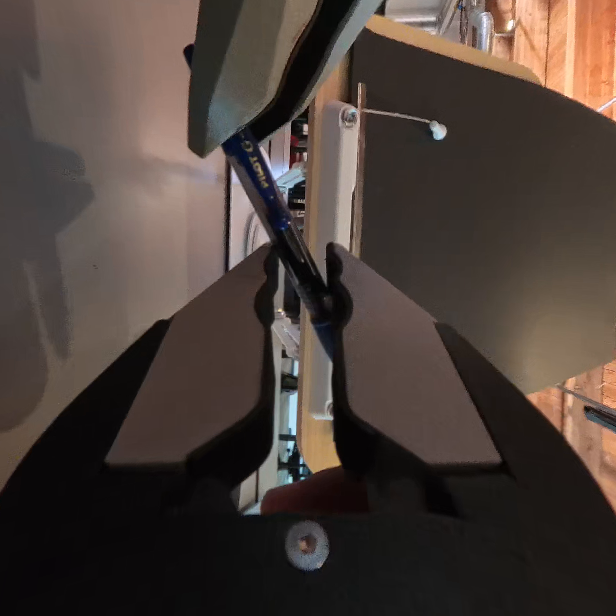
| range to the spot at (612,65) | 366.8 cm |
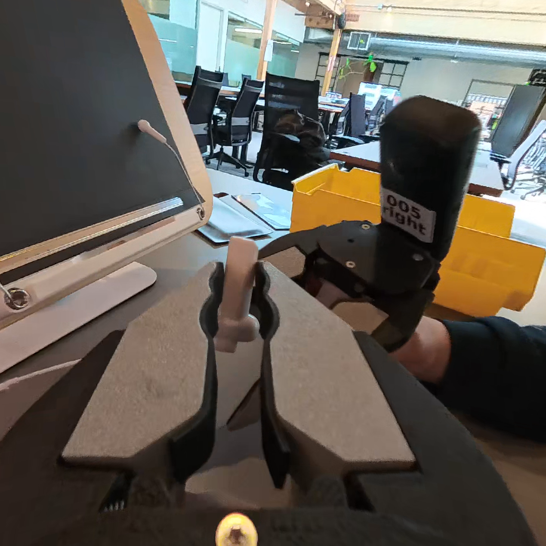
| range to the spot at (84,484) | 5.4 cm |
